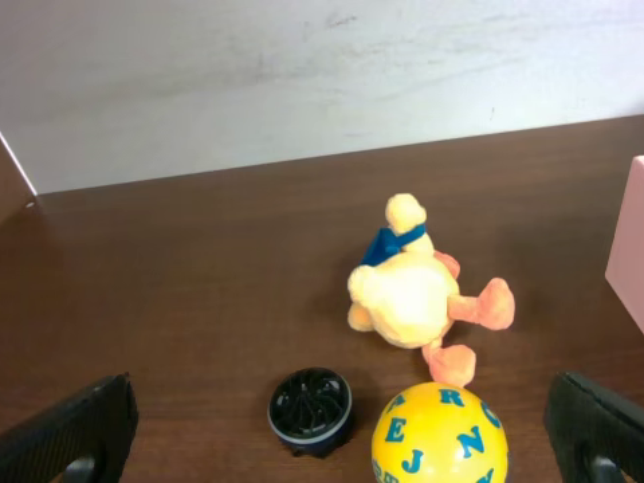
So how far is the point at 311,305 from the point at 2,192? Report lengths in cm. A rough figure will do. Answer: 56 cm
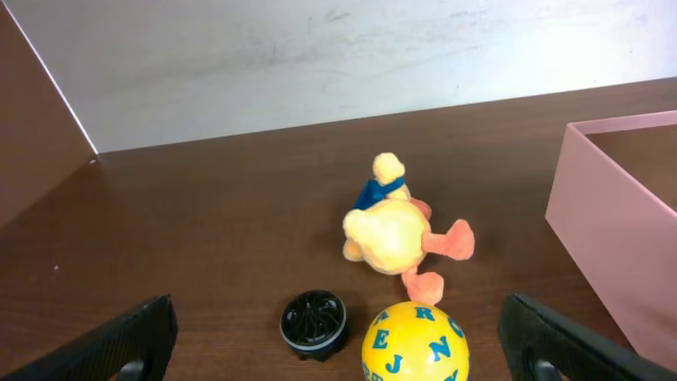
So how far is the point at 19,61 from the point at 101,162? Report lengths in cm. A rough figure will do. Answer: 19 cm
